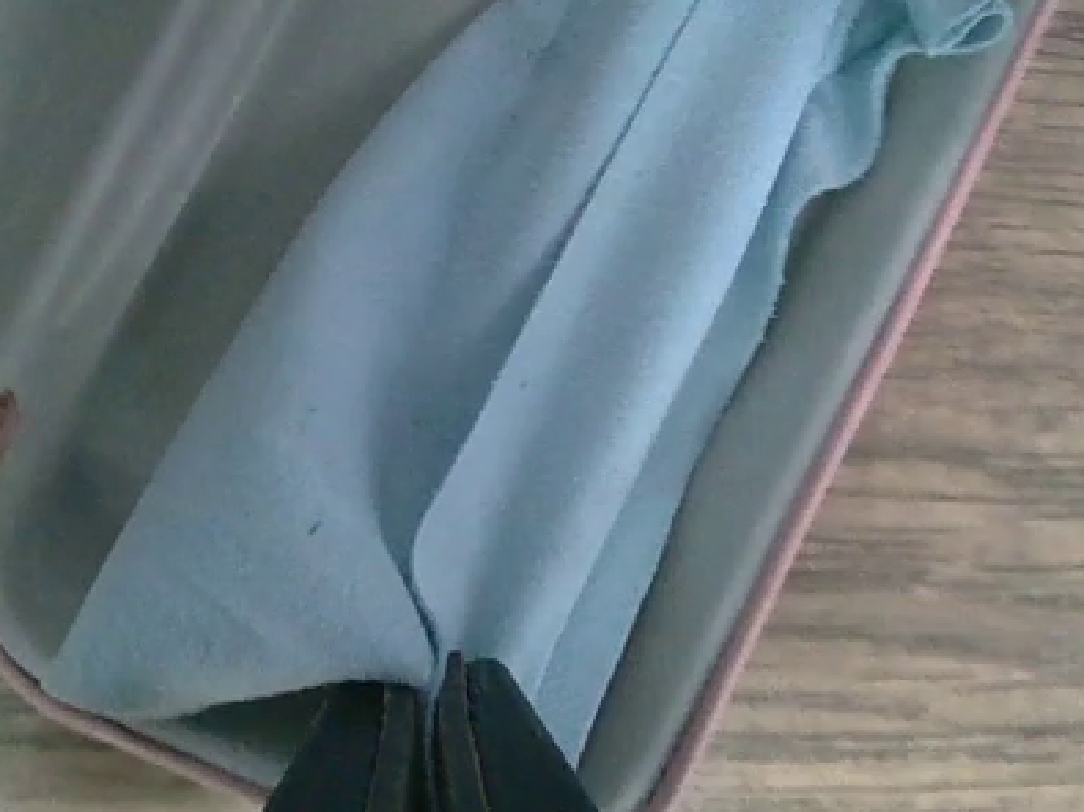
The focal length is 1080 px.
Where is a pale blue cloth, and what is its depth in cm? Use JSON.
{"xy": [443, 440], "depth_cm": 9.8}
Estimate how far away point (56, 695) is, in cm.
9.1
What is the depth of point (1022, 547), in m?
0.12
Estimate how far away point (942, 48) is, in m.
0.10
